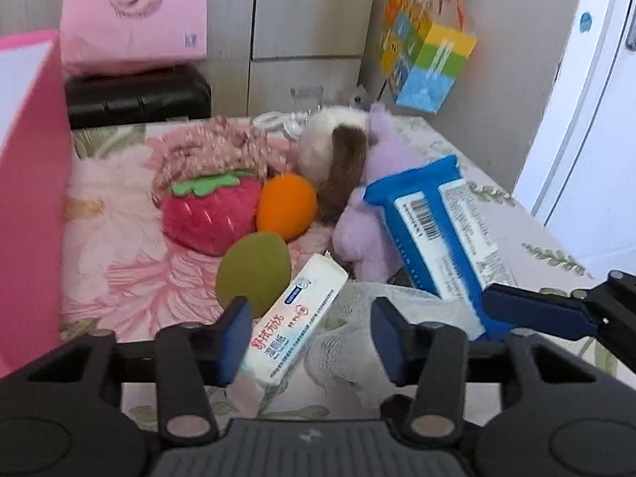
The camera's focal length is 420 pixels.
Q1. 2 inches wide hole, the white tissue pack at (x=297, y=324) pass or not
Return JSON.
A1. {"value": true}

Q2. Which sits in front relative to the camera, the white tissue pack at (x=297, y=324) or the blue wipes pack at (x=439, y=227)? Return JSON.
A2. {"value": "white tissue pack"}

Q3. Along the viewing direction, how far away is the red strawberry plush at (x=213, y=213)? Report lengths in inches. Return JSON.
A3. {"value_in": 9.7}

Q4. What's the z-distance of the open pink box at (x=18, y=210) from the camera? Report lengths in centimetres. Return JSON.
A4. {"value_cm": 15.1}

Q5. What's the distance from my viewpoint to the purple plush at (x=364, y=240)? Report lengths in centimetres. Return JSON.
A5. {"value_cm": 23.8}

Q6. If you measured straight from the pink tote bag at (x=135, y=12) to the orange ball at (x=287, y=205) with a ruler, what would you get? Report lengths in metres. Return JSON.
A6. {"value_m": 0.691}

